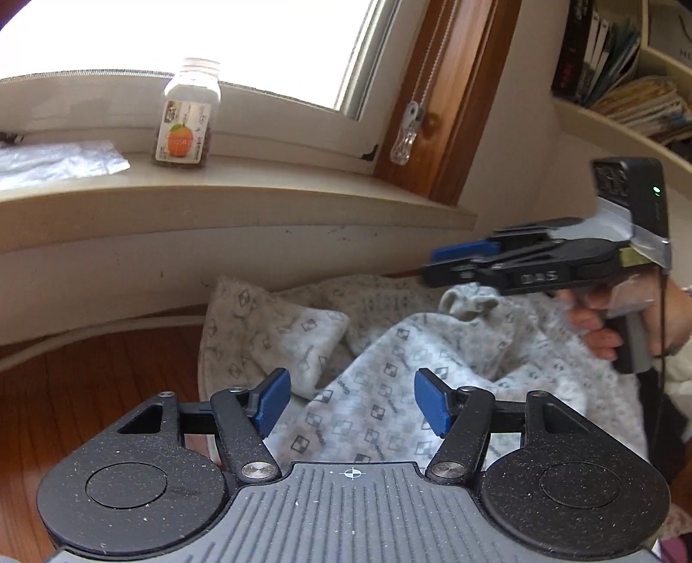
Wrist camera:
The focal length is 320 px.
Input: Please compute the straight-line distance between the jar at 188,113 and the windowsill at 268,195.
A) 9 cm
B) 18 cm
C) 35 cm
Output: A
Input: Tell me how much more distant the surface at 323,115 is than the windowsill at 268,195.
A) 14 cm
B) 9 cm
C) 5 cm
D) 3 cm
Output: A
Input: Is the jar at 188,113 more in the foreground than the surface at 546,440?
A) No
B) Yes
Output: A
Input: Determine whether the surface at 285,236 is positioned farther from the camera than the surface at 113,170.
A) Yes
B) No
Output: A
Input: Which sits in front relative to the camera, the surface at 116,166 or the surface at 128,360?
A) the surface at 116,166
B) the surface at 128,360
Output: A
